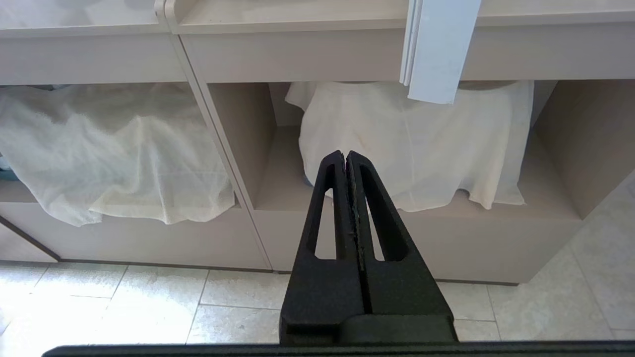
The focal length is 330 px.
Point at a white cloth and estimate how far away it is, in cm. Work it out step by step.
Position in the image: (442, 148)
Opposite edges: (299, 147), (524, 145)
Apparent span = sqrt((524 - 299)^2 + (147 - 145)^2) = 225 px
Actual span ≈ 52.6 cm
Distance = focal length * actual span / apparent span = 330 * 52.6 / 225 = 77.1 cm
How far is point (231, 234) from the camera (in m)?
0.966
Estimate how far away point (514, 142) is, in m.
0.733
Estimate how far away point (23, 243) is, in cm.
109.8
